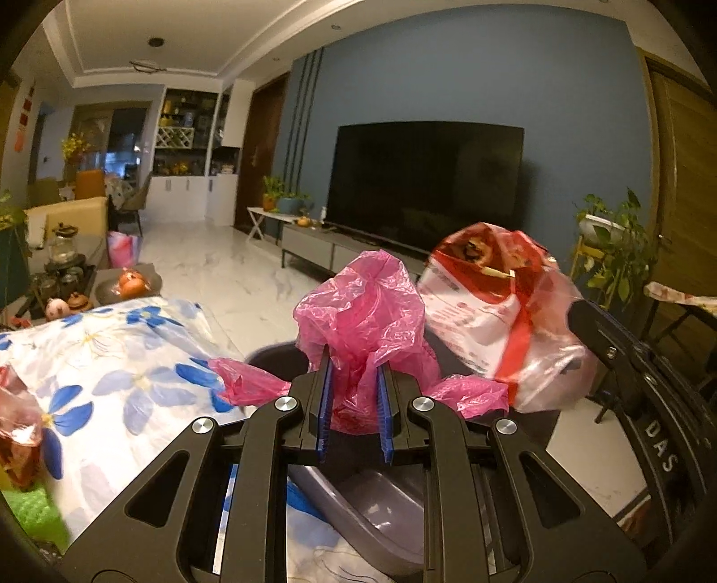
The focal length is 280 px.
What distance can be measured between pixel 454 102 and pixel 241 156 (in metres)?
3.502

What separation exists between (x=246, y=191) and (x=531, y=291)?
13.660ft

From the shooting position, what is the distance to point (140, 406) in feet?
0.474

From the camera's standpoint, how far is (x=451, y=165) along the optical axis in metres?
1.389

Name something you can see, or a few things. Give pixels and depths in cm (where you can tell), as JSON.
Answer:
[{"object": "blue wall", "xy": [493, 76], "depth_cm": 116.9}, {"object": "black television", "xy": [425, 184], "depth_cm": 153.2}, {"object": "red-and-white printed bag", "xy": [493, 310], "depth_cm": 15.2}, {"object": "white cloth", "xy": [112, 359]}, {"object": "crinkled pink plastic bag", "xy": [358, 310], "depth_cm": 12.1}]

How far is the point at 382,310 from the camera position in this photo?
0.402 feet

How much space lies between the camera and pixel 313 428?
6.9cm

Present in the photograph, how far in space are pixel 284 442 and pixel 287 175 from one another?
3.124m

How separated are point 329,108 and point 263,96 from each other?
1836 millimetres

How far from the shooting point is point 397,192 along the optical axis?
1687mm

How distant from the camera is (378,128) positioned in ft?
5.545

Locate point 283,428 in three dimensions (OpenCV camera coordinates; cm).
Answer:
(-2.0, 4.0, 6.7)

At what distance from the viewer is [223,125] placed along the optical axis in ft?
11.173

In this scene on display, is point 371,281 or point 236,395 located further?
point 371,281

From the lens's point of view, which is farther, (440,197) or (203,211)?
(203,211)

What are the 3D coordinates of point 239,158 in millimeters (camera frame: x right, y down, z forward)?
(-1858, -2037, 3755)

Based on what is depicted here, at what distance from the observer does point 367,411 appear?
4.13 inches

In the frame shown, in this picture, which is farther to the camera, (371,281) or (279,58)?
(279,58)
